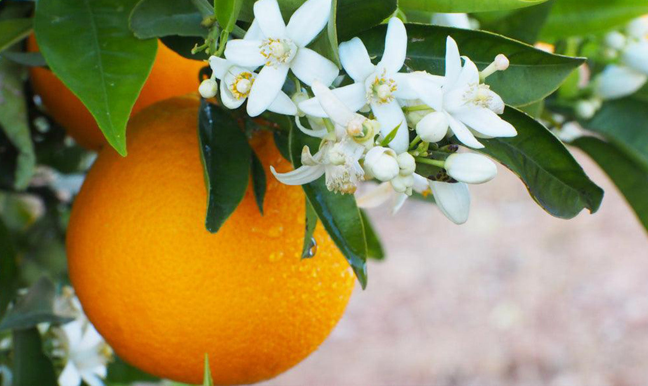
Question: Width across the white flower at (376, 83), please. Give it in cm. Reply in plain English.
Answer: I'd put it at 3.3cm.

Question: What's the grasp width for the orange fruit at (151, 93), in cm? Reply in plain English.
Answer: Around 6.2cm, I'd say.

Question: Longest side of the white petal at (341, 94) — how long, in cm? Reply in plain English.
Answer: Best guess, 1.7cm.

Question: Pick the farther one: the orange fruit at (151, 93) or the green leaf at (482, 51). Reply in plain English.
Answer: The orange fruit is deeper.

Question: Give the true size of the flower bud at (470, 167) along its longest axis. Give it in cm. Reply in plain English.
Answer: It measures roughly 1.3cm.

Question: From this photo, how wide is the flower bud at (470, 167), in cm? Reply in plain English.
Answer: Approximately 0.8cm.

Question: How wide do my fingers need to spread to hold the white petal at (341, 94), in cm? Reply in plain English.
Answer: 0.7cm

